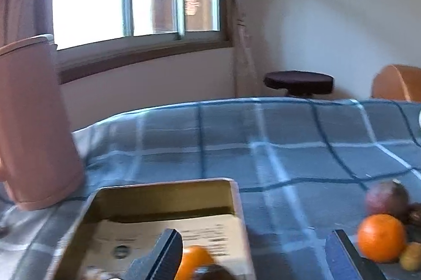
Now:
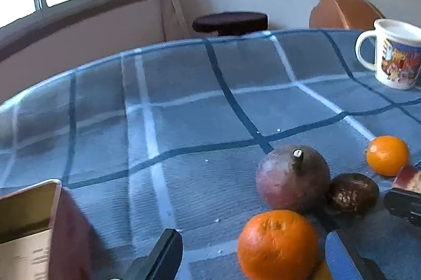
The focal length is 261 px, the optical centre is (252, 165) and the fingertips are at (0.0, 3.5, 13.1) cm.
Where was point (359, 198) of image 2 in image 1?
out of view
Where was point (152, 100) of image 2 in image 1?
[271, 141]
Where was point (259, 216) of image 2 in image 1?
[371, 216]
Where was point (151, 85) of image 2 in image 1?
[268, 129]
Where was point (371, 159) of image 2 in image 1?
out of view
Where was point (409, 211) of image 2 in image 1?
out of view
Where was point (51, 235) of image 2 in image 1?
[233, 217]
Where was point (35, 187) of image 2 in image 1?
[204, 181]
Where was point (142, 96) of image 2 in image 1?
[263, 136]
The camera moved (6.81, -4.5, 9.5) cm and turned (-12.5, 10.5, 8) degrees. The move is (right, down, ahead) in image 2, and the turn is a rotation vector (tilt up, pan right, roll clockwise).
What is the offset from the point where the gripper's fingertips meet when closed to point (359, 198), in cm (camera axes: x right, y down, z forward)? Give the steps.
Same point in image 1: out of view, so can't triangulate
Depth by eye: about 16.7 cm
Right of the camera: about 7.4 cm
Down from the camera: about 2.3 cm
From the fingertips = (right, down, depth) - fingertips = (7.4, 2.3, 16.7) - (0.0, 3.5, 13.1) = (7.4, -1.2, 3.6) cm
If I closed now, would that point be between the fingertips? no
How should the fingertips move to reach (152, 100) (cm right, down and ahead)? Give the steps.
Same point in image 1: (271, 141)
Lens distortion: too large to triangulate
Depth by eye: about 30.4 cm
Right of the camera: about -12.5 cm
Down from the camera: about -8.2 cm
From the fingertips = (right, down, depth) - fingertips = (-12.5, -8.2, 30.4) - (0.0, 3.5, 13.1) = (-12.5, -11.7, 17.3) cm
If I closed now, would that point be between the fingertips? no
